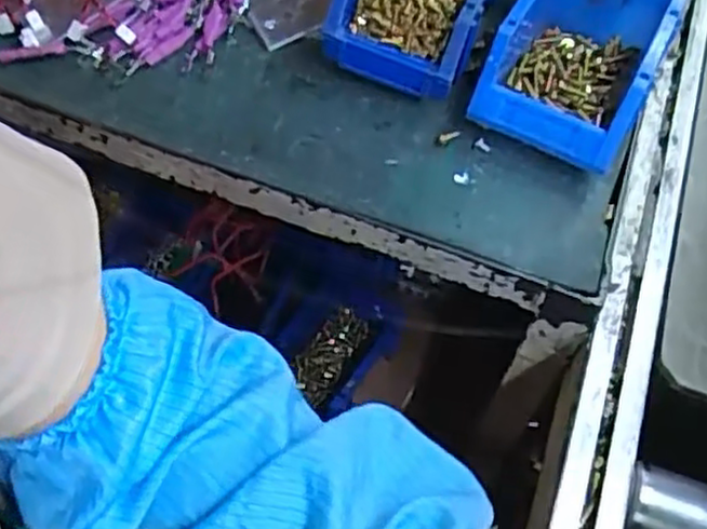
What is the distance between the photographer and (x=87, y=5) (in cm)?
58.0

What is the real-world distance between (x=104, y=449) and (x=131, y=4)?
1.334 feet

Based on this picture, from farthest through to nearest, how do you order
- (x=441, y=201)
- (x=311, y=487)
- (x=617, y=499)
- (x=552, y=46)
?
(x=552, y=46) > (x=441, y=201) > (x=617, y=499) > (x=311, y=487)

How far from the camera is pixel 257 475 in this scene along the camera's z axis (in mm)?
322

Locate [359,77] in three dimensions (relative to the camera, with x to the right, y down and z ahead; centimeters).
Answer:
(0.5, -14.0, 57.1)

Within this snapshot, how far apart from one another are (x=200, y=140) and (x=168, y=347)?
256 millimetres

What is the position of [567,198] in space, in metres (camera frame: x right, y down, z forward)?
(0.152, -0.047, 0.542)

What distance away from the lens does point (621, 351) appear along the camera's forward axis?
0.51m

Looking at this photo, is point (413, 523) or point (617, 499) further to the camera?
point (617, 499)

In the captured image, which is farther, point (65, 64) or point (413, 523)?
point (65, 64)

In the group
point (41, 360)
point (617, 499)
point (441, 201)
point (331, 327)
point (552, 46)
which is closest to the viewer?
point (41, 360)

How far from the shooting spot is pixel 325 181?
53.6 cm

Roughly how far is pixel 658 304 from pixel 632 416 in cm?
9.5

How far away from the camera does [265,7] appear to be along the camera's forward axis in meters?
0.62

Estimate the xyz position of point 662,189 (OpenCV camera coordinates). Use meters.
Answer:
(0.236, -0.057, 0.577)

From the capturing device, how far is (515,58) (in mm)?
577

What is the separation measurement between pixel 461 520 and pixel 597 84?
0.38m

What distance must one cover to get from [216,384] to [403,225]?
216mm

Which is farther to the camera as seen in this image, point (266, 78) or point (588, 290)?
point (266, 78)

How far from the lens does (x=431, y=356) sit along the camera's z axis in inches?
38.26

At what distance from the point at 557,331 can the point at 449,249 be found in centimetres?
9.8

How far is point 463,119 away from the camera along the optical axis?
0.55 m

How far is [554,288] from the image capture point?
49.8cm
